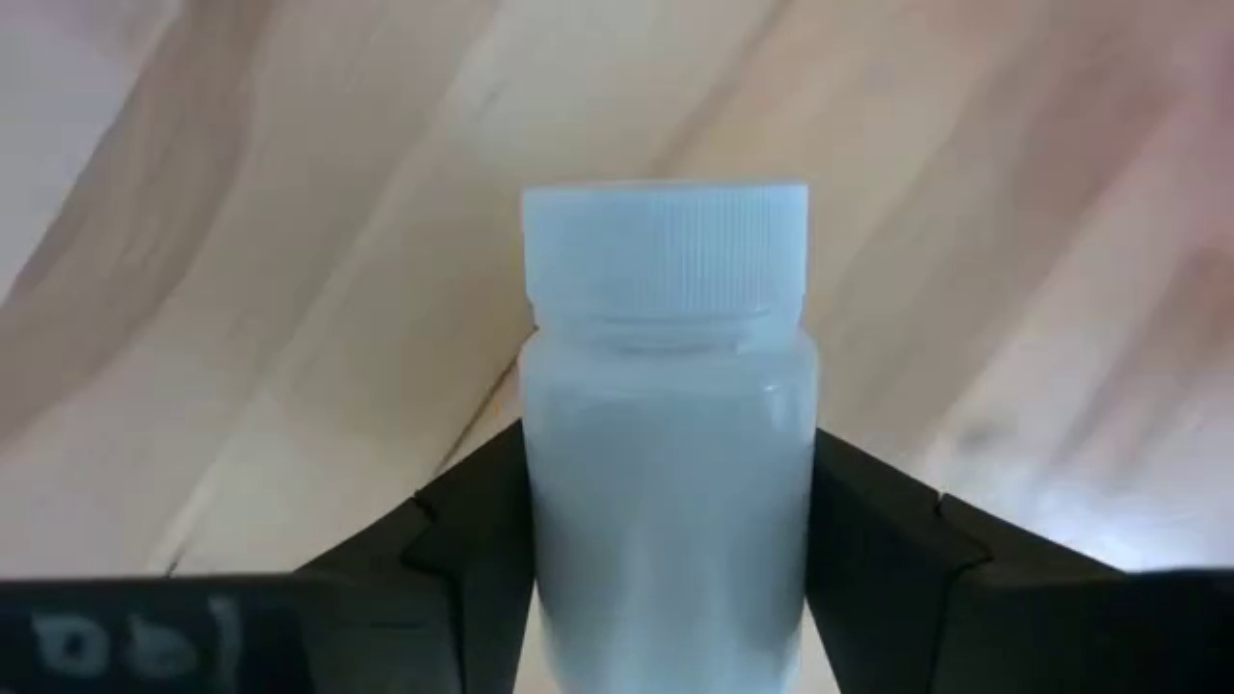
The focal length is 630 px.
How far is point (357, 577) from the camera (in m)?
0.057
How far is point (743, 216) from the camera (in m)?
0.071
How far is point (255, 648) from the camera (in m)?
0.033
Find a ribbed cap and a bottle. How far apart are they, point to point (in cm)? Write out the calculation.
Ribbed cap: at (648, 251), depth ~ 7.0 cm
Bottle: at (666, 359), depth ~ 7.4 cm
Offset in the image plane ~ 1.2 cm
Depth offset = 7.4 - 7.0 = 0.4 cm
Distance = sqrt(offset in the image plane**2 + depth offset**2) = sqrt(1.2**2 + 0.4**2) = 1.3 cm
